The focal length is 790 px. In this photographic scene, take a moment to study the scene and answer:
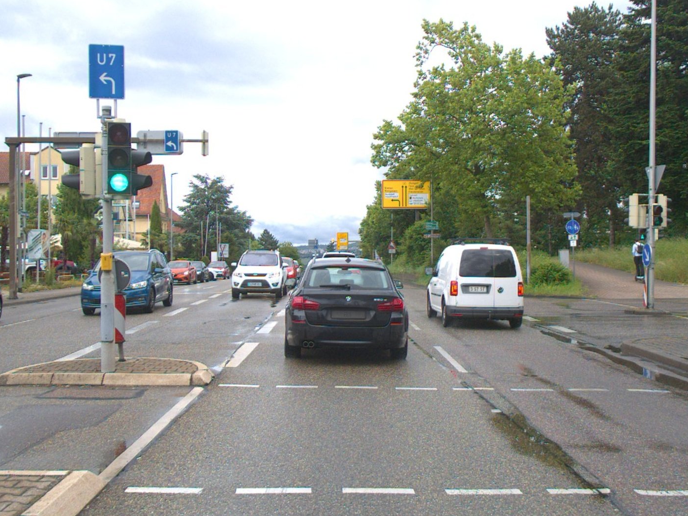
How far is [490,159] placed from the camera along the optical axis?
3929cm

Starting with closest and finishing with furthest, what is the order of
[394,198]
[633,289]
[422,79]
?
1. [633,289]
2. [422,79]
3. [394,198]

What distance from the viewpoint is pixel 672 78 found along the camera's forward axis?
4458cm

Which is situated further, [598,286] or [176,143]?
[598,286]

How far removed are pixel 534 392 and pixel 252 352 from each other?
16.2ft

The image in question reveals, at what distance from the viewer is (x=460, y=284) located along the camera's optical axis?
55.4 feet

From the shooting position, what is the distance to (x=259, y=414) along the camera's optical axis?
7640 millimetres

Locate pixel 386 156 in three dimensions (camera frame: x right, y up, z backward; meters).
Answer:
(2.50, 5.65, -46.13)

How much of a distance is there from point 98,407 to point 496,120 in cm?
3941

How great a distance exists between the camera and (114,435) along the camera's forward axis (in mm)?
6843

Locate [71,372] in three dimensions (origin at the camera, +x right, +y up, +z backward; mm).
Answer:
(-3238, -1289, -9478)

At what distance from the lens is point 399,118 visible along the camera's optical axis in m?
43.4

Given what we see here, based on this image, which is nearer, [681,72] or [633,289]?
[633,289]

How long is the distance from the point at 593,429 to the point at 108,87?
6554mm

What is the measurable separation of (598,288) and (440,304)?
18.2 meters

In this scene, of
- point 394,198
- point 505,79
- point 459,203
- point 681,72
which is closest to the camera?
point 505,79

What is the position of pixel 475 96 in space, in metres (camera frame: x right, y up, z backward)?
(6.68, 7.82, -40.24)

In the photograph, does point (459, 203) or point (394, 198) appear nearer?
point (459, 203)

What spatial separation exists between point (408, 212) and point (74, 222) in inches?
999

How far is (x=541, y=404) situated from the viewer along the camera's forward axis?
8.34 meters

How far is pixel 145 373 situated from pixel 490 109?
32175 millimetres

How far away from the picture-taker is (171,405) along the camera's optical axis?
315 inches

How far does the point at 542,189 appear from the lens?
4113 cm
